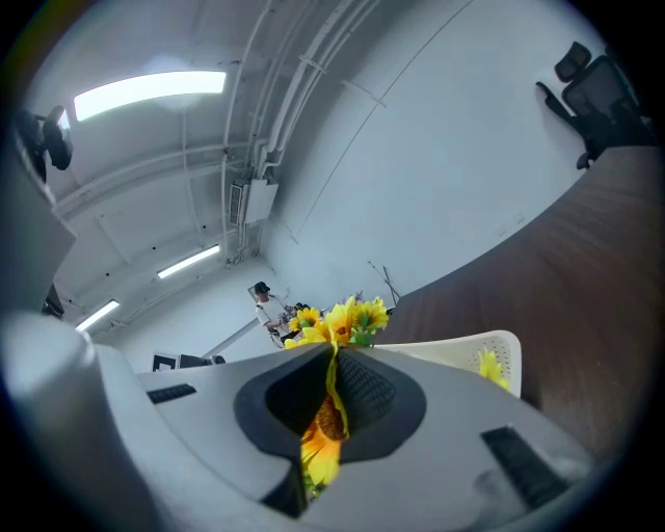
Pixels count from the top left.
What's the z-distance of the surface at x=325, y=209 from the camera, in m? The depth is 2.239 m.
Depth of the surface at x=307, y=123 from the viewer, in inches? I'd say 67.9 in.
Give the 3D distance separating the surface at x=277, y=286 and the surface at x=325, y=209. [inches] About 111.2 in.
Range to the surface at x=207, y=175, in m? It's roughly 1.841 m from the lens.
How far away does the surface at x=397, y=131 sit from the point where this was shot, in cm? Approximately 123.2 cm.
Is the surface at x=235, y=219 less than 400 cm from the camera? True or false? True.
